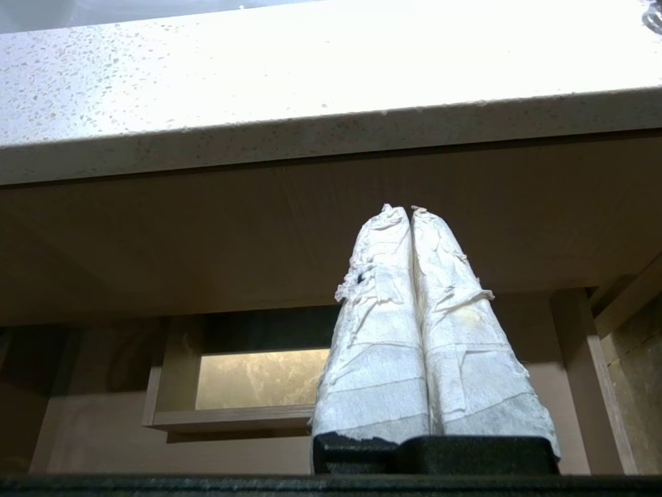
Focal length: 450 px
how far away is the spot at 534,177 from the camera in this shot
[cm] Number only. 35.8
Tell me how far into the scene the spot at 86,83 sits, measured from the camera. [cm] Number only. 32.2
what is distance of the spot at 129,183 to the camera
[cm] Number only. 36.5
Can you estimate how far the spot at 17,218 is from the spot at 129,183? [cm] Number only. 12.7
